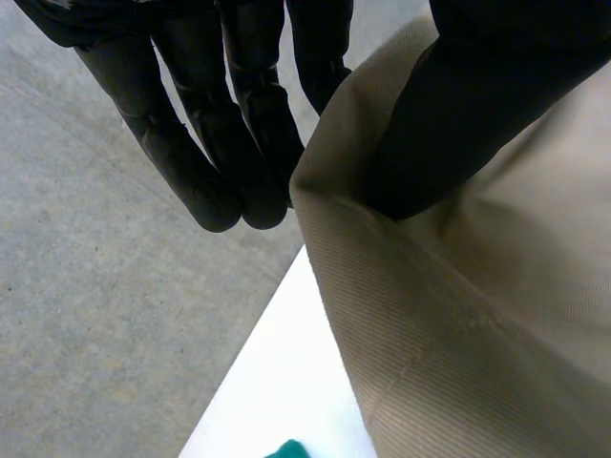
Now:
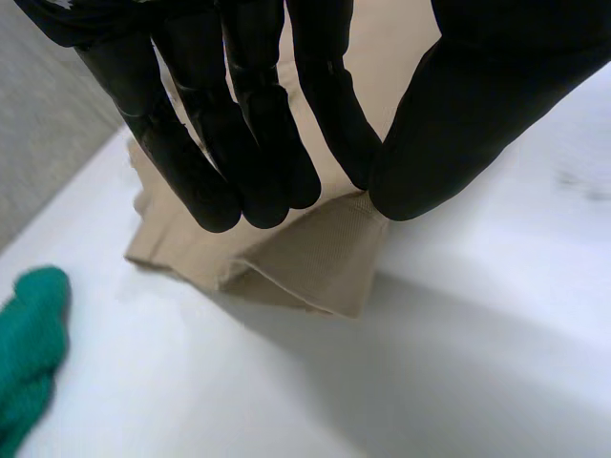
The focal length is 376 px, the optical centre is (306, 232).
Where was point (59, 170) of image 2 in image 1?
[242, 325]
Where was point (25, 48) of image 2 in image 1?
[218, 239]
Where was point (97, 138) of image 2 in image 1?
[265, 293]
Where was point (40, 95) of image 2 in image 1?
[227, 271]
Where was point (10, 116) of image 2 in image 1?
[210, 293]
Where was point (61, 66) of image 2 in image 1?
[239, 245]
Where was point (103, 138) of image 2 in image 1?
[269, 292]
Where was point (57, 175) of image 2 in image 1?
[241, 330]
